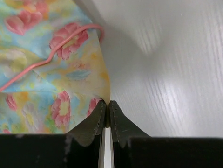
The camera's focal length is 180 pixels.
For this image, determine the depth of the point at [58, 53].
approx. 216 millimetres
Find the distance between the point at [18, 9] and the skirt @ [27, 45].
approx. 41 millimetres
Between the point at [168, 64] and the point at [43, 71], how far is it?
approx. 146 millimetres
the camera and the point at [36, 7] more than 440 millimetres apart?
no
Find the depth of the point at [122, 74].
approx. 225 millimetres
